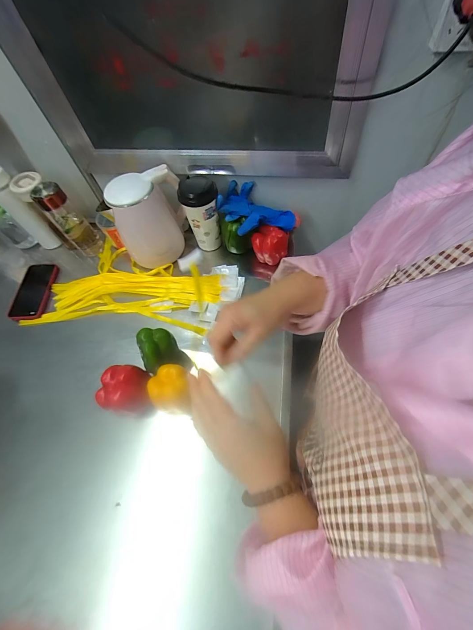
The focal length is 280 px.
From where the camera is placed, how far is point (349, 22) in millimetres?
376

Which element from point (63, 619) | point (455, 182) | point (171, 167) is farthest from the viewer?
point (171, 167)

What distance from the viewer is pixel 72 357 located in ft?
2.12

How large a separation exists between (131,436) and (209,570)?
0.833 ft

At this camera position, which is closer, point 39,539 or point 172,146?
point 39,539

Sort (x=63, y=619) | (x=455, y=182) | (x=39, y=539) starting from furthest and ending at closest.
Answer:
(x=39, y=539), (x=63, y=619), (x=455, y=182)

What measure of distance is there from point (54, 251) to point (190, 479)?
720 mm

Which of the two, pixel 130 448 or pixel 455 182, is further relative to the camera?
pixel 130 448

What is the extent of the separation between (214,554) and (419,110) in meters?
0.82

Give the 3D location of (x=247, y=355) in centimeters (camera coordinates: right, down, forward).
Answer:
(1.7, 5.1, 36.2)

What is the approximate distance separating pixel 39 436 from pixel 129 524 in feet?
0.80

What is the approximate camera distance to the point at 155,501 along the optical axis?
51.3 cm

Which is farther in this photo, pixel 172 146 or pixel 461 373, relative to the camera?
pixel 172 146

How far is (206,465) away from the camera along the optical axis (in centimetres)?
51.4

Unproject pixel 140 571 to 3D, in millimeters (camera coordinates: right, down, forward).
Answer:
(-150, 406, 473)

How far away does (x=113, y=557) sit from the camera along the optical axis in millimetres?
489

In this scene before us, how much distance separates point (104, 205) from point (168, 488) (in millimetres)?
572

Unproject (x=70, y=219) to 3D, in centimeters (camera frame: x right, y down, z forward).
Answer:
(-42.0, -24.7, 72.3)

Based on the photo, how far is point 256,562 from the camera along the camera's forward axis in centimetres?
25.2

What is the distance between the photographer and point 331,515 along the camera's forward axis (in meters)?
0.22

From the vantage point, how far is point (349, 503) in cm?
20.2

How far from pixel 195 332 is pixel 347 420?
1.516ft

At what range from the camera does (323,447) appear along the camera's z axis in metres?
0.26
